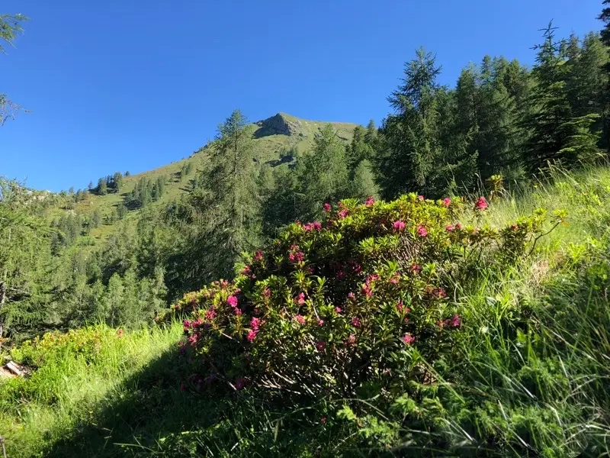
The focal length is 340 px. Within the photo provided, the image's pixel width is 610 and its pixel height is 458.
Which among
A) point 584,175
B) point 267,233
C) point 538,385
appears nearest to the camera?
point 538,385

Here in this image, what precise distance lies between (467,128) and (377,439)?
37670 mm

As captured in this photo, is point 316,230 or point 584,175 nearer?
point 316,230

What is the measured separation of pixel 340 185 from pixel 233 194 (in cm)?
1092

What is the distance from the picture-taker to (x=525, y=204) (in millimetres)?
3811

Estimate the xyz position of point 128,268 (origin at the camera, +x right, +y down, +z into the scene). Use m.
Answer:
(-33.74, 7.51, 64.56)

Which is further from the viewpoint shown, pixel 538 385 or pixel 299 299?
pixel 299 299

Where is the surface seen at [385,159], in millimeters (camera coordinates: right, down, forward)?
(4480, -3843, 18812)

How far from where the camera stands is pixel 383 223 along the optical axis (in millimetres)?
2871

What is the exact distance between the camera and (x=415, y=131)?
17812 mm

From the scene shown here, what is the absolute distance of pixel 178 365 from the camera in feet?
12.5

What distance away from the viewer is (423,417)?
143 centimetres

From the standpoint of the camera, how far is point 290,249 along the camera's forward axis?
2.94m

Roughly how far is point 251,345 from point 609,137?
116ft

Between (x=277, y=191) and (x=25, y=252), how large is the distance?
26288mm

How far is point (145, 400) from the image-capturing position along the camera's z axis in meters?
3.41

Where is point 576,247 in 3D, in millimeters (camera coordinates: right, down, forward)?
(1672, 115, 2084)

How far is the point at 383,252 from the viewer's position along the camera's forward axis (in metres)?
2.57

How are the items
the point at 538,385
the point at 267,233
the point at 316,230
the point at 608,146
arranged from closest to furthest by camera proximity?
1. the point at 538,385
2. the point at 316,230
3. the point at 608,146
4. the point at 267,233

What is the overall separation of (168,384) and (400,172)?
642 inches

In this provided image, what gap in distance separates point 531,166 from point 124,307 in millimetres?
42665

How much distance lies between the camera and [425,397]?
4.72ft

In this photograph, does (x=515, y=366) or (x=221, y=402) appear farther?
(x=221, y=402)
